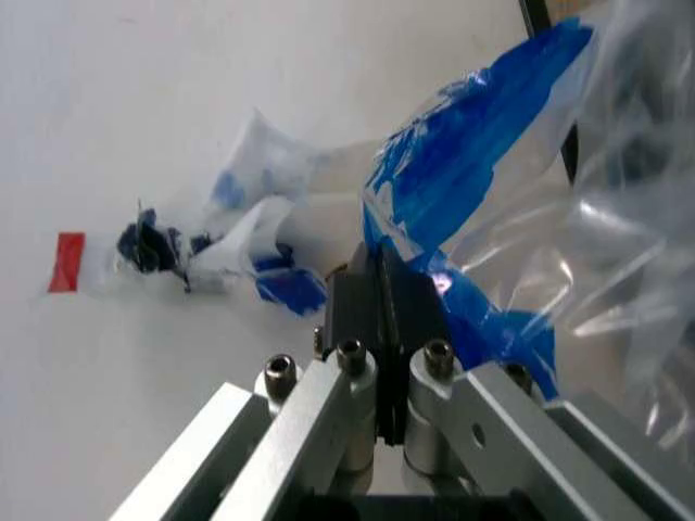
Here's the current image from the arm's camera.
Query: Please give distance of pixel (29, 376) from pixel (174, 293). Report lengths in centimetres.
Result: ~13.1 centimetres
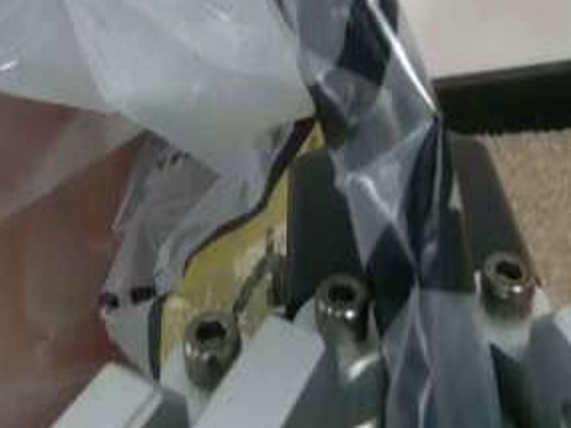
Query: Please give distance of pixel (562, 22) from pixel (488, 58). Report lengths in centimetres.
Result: ~6.9 centimetres
